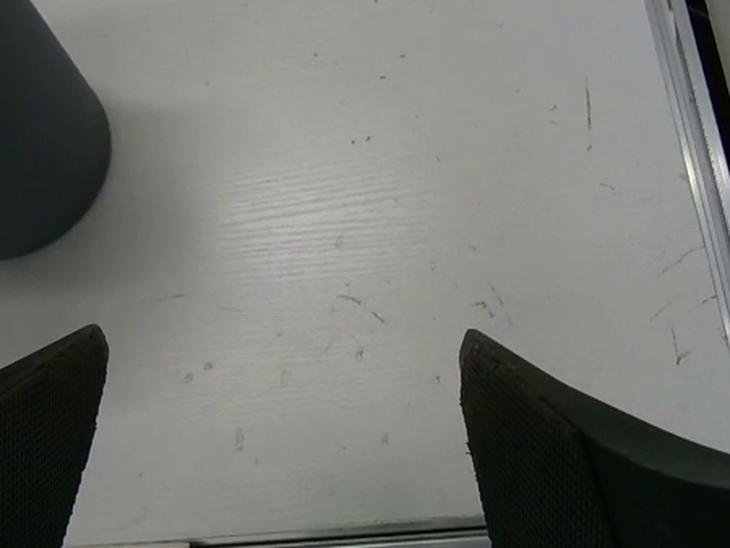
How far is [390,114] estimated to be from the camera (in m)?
0.45

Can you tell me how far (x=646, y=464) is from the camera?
7.5 cm

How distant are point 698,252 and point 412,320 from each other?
188mm

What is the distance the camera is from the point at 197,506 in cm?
39.3

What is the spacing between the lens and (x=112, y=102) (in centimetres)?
45.4

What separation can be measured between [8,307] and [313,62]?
278mm

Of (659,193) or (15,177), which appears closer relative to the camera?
(15,177)

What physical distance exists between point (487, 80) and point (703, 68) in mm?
174

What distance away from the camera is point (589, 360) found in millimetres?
411

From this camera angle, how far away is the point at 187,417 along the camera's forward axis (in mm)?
405

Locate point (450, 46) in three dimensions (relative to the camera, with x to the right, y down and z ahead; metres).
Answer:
(0.060, -0.163, 0.459)

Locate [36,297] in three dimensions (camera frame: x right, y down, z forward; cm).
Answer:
(-22.9, 1.6, 42.2)

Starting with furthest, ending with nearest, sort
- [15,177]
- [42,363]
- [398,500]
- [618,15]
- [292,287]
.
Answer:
1. [618,15]
2. [292,287]
3. [398,500]
4. [15,177]
5. [42,363]

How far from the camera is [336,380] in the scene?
410 millimetres

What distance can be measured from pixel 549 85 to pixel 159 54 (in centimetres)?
28.3

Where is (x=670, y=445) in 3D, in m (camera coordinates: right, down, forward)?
(0.040, 0.022, 0.086)

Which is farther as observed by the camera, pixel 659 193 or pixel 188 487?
pixel 659 193

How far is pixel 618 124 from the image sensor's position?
44.5cm

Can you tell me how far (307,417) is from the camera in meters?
0.41

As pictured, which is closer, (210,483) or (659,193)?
(210,483)

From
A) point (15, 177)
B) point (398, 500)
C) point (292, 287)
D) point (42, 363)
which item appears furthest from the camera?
point (292, 287)

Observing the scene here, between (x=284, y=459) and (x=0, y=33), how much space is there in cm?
28.5

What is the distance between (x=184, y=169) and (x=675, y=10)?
1.259 ft
